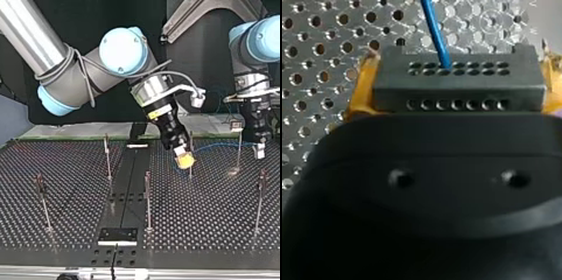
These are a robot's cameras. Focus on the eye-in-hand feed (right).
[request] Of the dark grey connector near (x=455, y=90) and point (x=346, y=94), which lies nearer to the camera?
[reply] The dark grey connector near (x=455, y=90)
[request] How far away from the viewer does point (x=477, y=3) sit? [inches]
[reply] 13.0 inches
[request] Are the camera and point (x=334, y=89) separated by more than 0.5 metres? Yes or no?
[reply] No
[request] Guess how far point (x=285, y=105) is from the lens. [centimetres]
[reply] 33.7 centimetres
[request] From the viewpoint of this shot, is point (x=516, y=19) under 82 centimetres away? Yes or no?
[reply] Yes
